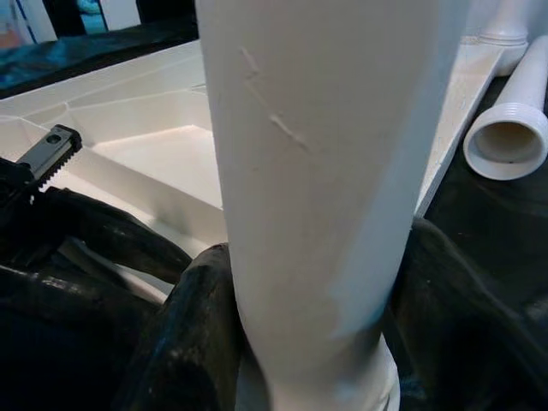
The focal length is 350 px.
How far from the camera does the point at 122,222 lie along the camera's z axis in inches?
5.95

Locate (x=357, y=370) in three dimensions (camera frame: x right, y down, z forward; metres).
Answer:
(0.018, 0.037, 0.076)

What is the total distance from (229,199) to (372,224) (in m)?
0.02

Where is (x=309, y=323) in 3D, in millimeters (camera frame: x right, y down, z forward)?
(6, 22, 62)

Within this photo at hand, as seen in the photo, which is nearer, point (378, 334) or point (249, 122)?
point (249, 122)

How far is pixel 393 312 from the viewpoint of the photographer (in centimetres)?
7.5

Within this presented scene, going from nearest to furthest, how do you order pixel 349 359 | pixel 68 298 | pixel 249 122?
pixel 249 122
pixel 349 359
pixel 68 298

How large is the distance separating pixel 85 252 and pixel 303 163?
6.12 inches

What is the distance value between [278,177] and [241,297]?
2.8 cm

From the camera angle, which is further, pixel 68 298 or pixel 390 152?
pixel 68 298

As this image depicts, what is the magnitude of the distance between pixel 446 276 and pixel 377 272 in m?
0.01

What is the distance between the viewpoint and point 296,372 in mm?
70

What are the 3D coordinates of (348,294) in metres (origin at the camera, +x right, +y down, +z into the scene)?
(0.013, 0.016, 0.060)

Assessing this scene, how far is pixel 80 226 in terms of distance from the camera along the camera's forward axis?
153 millimetres

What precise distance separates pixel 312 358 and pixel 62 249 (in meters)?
0.14

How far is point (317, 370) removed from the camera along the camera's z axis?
2.76 inches

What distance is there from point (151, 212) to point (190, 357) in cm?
18.0

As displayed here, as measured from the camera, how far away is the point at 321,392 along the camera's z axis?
0.246 feet

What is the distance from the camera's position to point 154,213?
22.0 centimetres

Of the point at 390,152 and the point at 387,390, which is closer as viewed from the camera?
the point at 390,152

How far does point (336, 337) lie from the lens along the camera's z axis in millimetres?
66

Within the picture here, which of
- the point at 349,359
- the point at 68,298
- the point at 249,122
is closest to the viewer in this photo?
the point at 249,122

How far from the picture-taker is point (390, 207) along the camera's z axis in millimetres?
56
